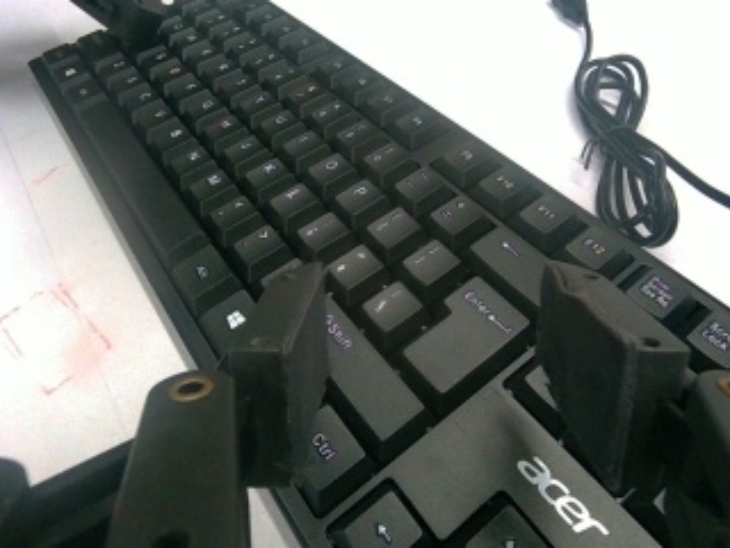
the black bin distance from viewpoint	can't see any black bin
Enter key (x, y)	(471, 336)
